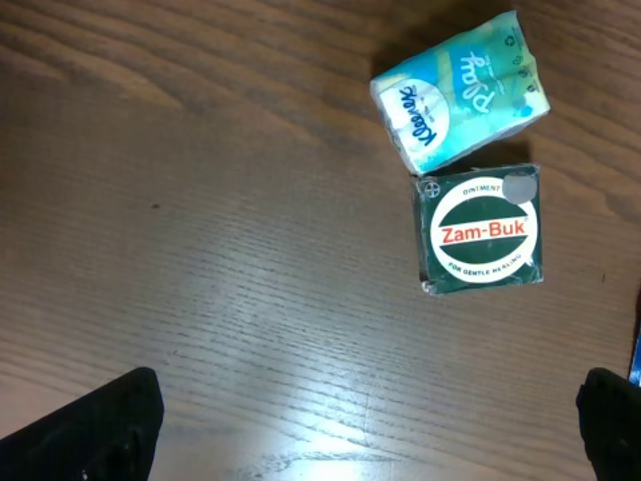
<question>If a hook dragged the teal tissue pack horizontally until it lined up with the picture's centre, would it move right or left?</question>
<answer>left</answer>
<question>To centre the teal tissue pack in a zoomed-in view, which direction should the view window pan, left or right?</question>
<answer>right</answer>
